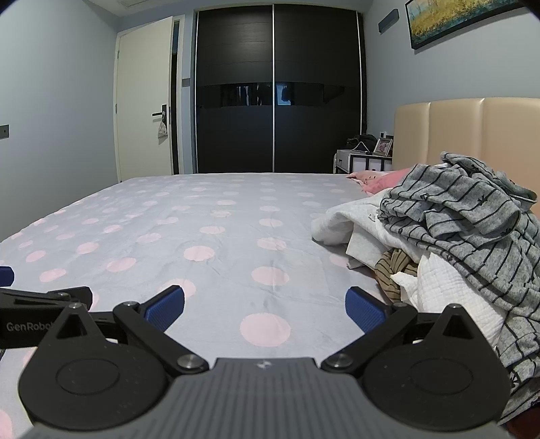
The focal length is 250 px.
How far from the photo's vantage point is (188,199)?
3.315ft

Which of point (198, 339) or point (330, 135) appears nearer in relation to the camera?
point (198, 339)

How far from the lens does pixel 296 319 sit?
359mm

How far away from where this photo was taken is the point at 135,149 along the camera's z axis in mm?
2315

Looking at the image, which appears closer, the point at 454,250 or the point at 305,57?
the point at 454,250

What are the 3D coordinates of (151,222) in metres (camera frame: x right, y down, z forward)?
(-0.373, -0.018, 0.746)

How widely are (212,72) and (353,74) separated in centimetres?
143.6

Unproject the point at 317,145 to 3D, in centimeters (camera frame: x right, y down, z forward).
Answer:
(49.2, -83.0, 241.7)

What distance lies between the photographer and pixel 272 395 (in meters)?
0.044

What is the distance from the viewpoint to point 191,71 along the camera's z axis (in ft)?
7.003

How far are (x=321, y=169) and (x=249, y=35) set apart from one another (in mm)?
1599

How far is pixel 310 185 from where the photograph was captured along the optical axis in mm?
1263

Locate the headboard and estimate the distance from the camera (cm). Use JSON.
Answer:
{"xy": [473, 132], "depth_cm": 76.6}

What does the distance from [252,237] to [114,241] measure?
0.381m

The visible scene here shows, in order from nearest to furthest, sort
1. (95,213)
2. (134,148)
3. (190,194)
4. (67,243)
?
(67,243) → (95,213) → (190,194) → (134,148)

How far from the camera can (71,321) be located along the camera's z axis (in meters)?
0.065

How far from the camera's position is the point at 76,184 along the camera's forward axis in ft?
5.955

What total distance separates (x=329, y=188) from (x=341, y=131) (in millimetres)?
1459
